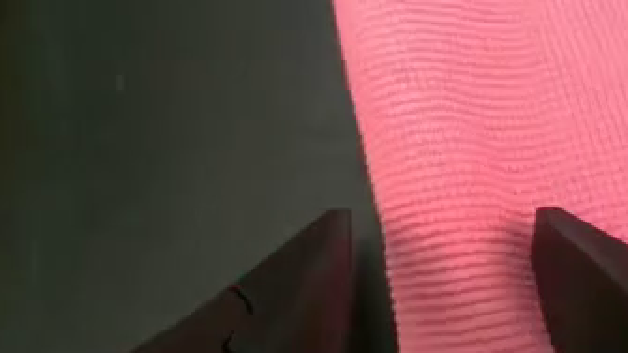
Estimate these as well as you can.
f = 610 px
From the camera, how far is the spot at pixel (604,66)? Measure in inches. 5 inches
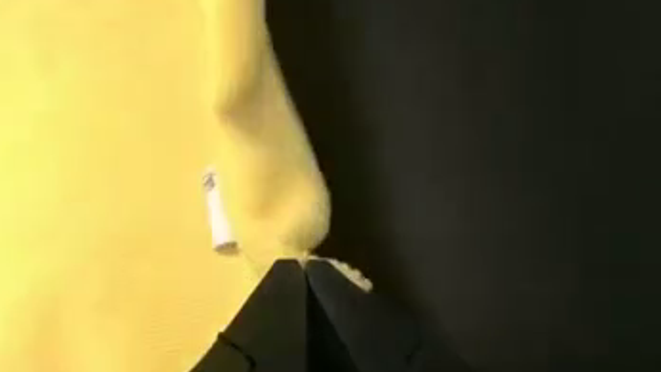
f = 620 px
From the camera, how far is the spot at pixel (363,254)? Measure in inches. 8 inches
